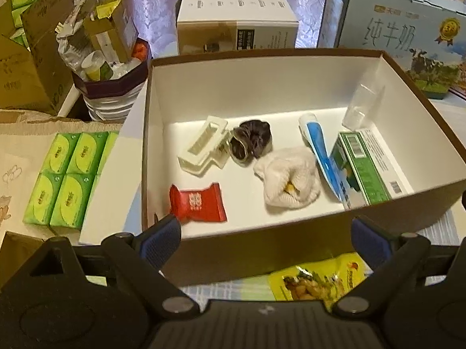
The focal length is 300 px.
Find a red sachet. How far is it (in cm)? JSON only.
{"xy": [196, 203], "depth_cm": 32.3}
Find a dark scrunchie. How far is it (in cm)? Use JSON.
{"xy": [252, 141], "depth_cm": 40.1}
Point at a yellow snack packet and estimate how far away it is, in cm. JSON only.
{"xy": [317, 281], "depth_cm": 29.2}
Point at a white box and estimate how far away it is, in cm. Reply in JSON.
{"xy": [236, 21], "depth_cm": 40.2}
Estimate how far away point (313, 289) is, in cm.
27.7
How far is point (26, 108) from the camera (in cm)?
80.1
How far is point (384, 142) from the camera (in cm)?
45.1
